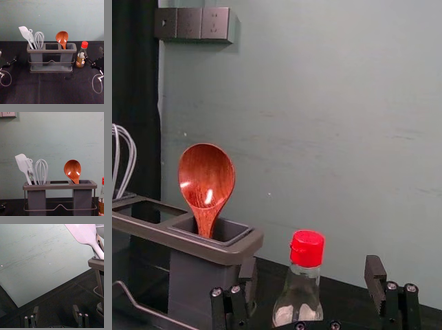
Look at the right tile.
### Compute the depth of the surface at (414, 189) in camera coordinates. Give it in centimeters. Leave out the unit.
69.8

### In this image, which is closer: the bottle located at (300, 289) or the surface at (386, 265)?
bottle located at (300, 289)

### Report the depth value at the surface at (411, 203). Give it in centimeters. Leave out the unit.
70.6

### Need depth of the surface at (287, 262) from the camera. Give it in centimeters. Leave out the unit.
85.8

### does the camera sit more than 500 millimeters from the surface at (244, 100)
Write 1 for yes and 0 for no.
1

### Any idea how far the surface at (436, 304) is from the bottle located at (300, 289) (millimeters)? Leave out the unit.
697

